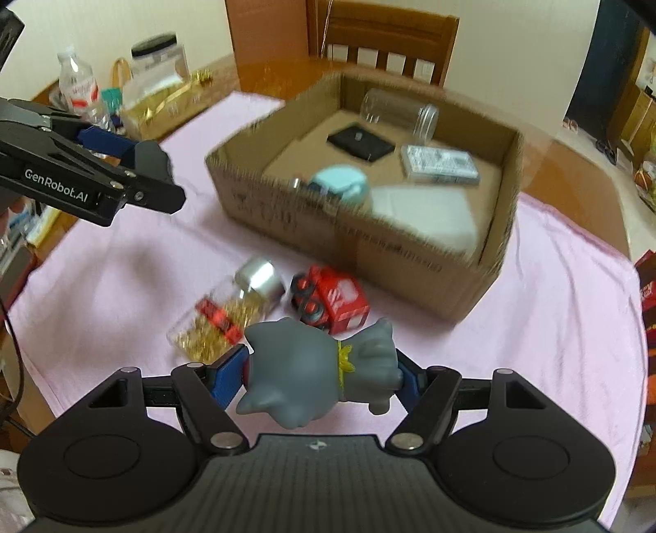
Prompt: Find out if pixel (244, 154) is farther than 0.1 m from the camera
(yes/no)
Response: Yes

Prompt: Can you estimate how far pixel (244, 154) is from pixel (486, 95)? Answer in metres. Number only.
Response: 2.018

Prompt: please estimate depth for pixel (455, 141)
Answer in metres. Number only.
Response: 0.337

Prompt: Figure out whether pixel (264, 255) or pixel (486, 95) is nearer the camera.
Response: pixel (264, 255)

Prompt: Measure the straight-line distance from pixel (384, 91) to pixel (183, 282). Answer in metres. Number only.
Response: 0.333

